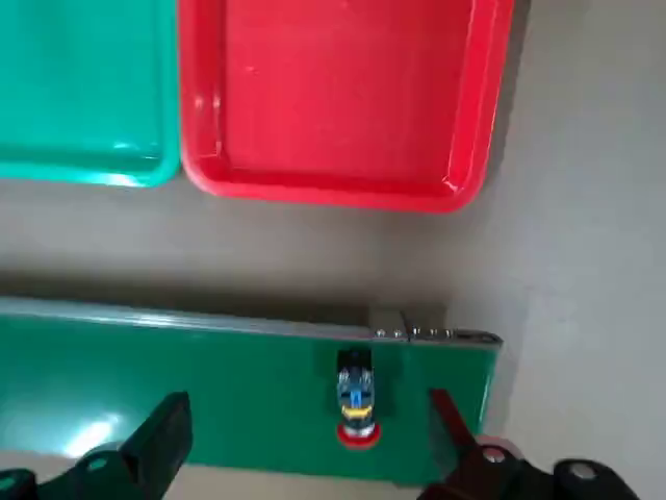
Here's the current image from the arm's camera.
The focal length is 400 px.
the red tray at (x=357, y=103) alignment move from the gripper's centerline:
0.028 m to the right and 0.162 m up
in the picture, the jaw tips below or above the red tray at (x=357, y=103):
below
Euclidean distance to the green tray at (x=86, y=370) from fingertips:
0.312 m
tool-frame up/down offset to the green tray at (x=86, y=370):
0.079 m down
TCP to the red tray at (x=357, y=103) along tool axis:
0.224 m
